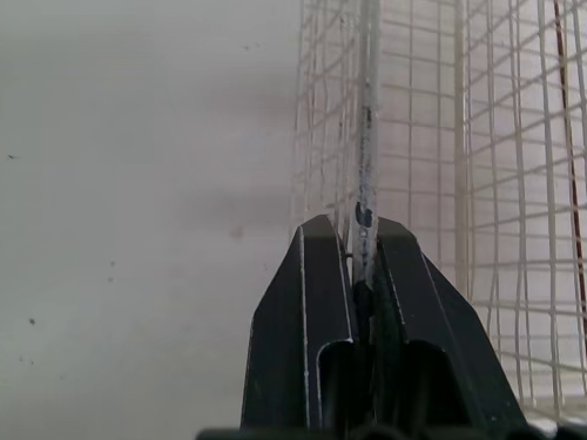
How far from the camera would you say the spot at pixel <14, 275> is? Measure in millimetres.
143 mm
So how far away from us is the spot at pixel <39, 324> in this picture? Measure in millimetres.
142 mm
Please tell me the depth of the spot at pixel <179, 222> as seen from the camera. Measure in millimetres.
155 mm
Length of the straight line joining the spot at pixel <182, 330> and the spot at pixel <430, 184>? Measure in millimetres.
105 mm
quick q: the spot at pixel <182, 330> farther from cam than the spot at pixel <430, 184>? (Y/N)
N
Depth to the spot at pixel <24, 308>, please. Measure in millimetres.
142 mm
